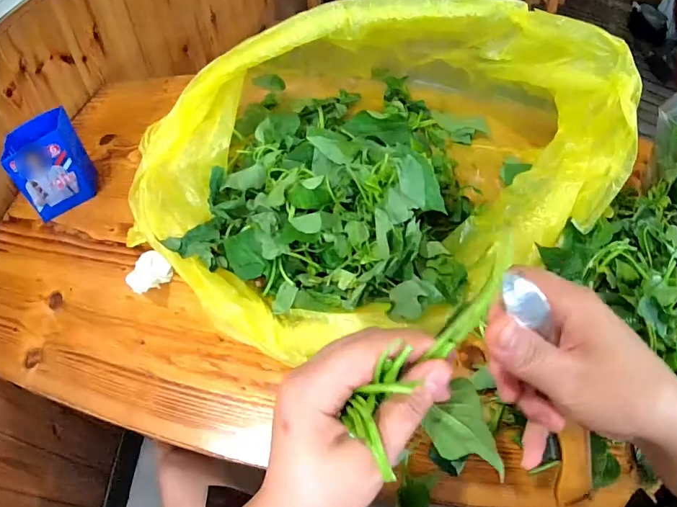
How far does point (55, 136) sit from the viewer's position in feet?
1.527

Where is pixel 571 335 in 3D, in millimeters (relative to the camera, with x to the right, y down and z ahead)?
(115, 38, 194)

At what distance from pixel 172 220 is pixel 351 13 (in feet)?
0.967

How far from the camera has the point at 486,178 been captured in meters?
0.528

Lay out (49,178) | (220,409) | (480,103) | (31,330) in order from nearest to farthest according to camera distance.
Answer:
(220,409) < (31,330) < (49,178) < (480,103)

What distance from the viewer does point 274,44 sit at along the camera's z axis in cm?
43.8

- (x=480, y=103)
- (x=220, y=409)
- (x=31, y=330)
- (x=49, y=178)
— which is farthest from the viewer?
(x=480, y=103)

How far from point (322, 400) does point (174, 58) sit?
1122mm

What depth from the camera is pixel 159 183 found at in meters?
0.443

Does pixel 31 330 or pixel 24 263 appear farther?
pixel 24 263

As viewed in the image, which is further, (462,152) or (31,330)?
(462,152)

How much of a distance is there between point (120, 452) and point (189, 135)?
89.9 centimetres

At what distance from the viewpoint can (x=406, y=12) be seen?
1.469 feet

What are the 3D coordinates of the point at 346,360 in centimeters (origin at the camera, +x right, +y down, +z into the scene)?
(0.3, 4.9, 20.0)

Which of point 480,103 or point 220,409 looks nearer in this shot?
point 220,409

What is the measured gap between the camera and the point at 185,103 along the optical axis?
45.4 cm

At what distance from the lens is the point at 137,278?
437 mm

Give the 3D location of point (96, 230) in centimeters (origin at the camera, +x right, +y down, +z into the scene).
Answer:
(-32.0, -4.0, 52.8)

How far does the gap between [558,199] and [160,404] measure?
43.2 centimetres

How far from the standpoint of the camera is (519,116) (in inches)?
23.40

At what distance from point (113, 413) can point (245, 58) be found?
39.3 cm

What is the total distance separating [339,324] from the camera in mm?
386

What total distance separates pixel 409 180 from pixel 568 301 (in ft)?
0.779
